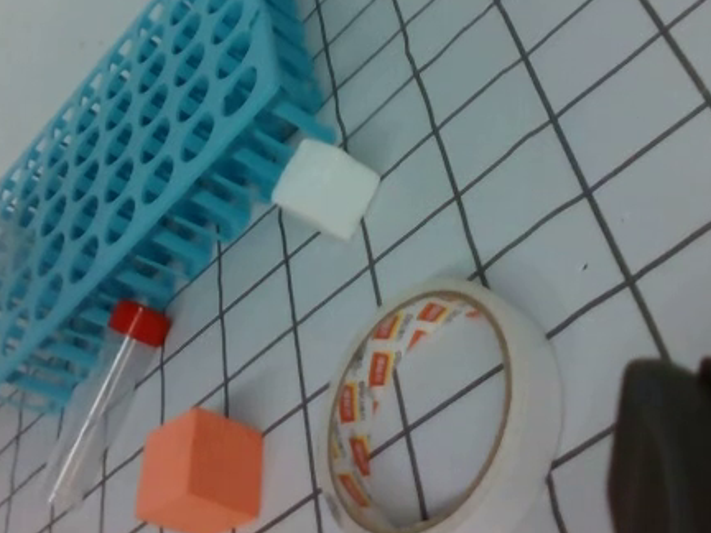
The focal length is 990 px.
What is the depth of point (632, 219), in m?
0.29
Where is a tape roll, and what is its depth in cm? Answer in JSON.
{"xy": [504, 489], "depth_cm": 26.7}
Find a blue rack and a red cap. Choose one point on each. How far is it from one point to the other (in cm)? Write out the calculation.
Blue rack: pixel (147, 171), depth ~ 45.7 cm
Red cap: pixel (147, 324), depth ~ 46.1 cm
Offset in the image plane ~ 7.1 cm
Depth offset = 46.1 - 45.7 = 0.4 cm
Distance = sqrt(offset in the image plane**2 + depth offset**2) = sqrt(7.1**2 + 0.4**2) = 7.1 cm
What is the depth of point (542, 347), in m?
0.29
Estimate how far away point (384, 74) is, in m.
0.42
